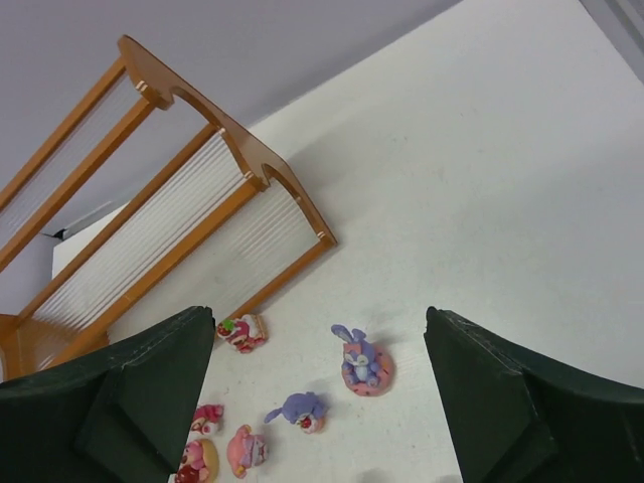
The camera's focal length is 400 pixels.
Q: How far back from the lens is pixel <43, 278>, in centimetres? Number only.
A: 91.7
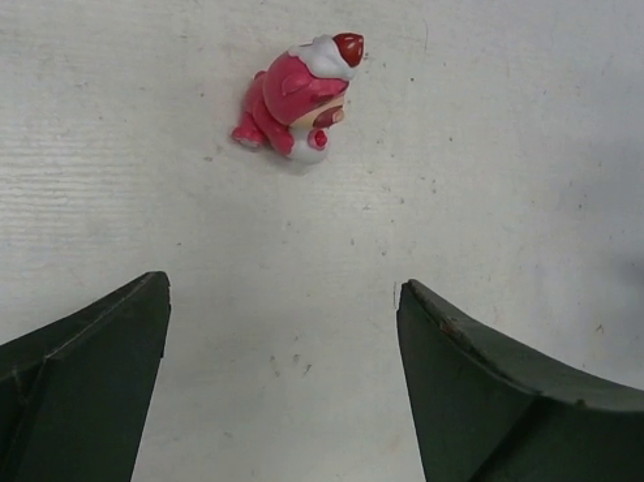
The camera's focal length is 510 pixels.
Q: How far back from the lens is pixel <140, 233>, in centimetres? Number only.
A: 20.8
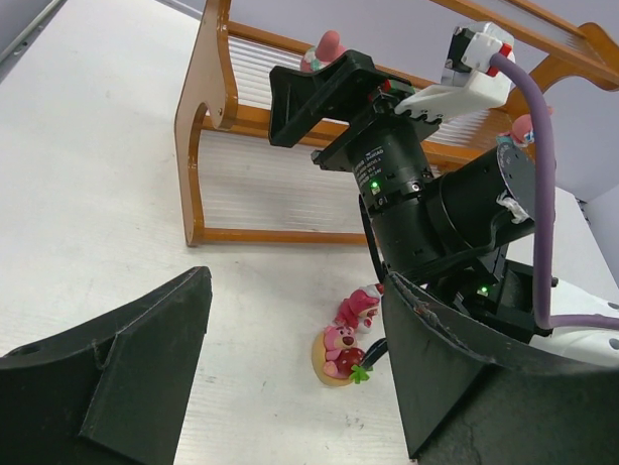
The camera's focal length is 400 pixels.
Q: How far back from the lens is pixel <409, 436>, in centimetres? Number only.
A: 10.8
